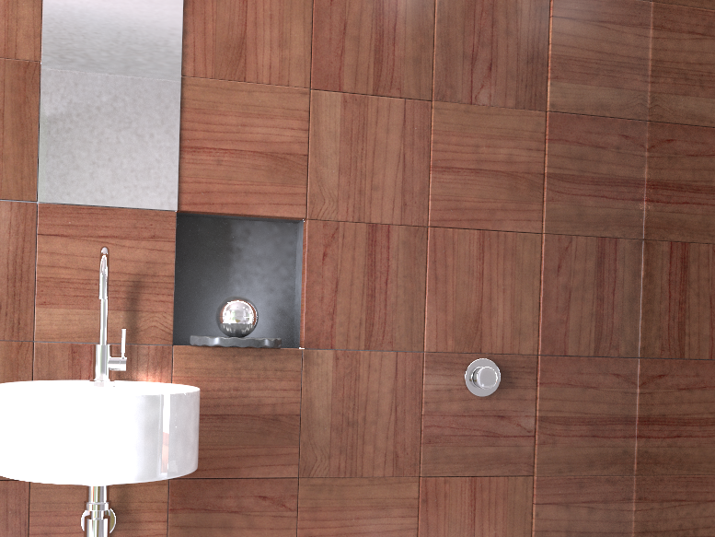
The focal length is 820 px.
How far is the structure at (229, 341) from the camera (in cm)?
197.3
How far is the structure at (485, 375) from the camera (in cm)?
208.9
